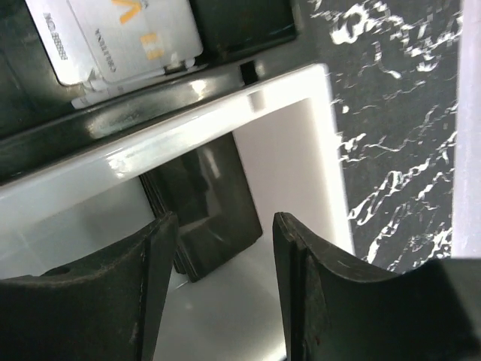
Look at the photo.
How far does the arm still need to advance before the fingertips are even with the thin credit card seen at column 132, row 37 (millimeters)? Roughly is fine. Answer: Around 59 mm.
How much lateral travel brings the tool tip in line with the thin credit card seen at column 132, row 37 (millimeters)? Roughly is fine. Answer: Left by 42 mm.
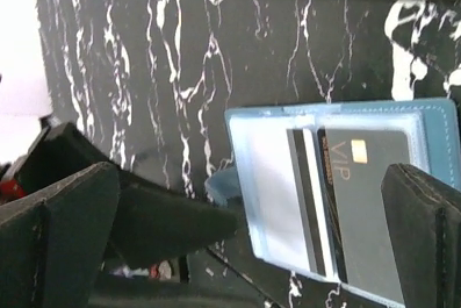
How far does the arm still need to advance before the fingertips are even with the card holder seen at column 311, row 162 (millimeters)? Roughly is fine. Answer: Around 54 mm.
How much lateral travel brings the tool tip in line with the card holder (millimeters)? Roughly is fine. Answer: Right by 28 mm.
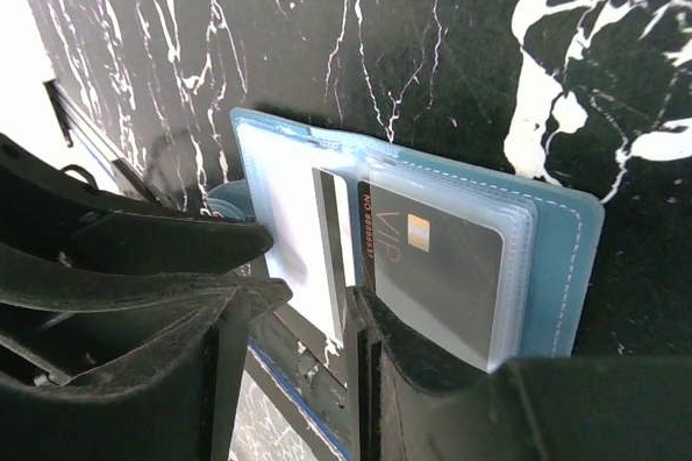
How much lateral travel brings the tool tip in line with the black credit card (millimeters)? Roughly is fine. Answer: Right by 42 mm.
